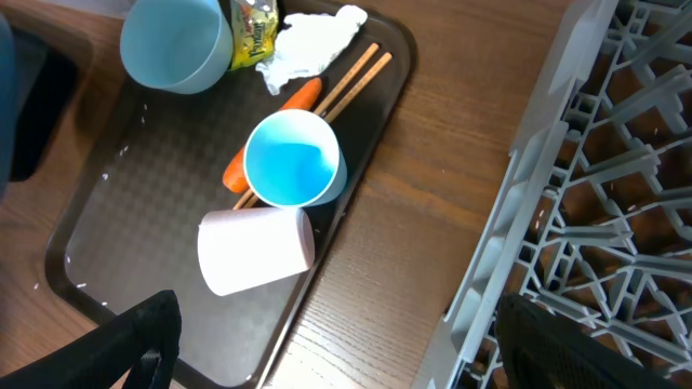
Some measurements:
Q1. For a loop over y counting down from height-1 in top-left-origin pixel coordinates, which is reached first, the carrot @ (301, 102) or the cup?
A1. the cup

Q2. If this image loads line by line from the top down, which of the carrot or the cup appears on screen first?
A2. the carrot

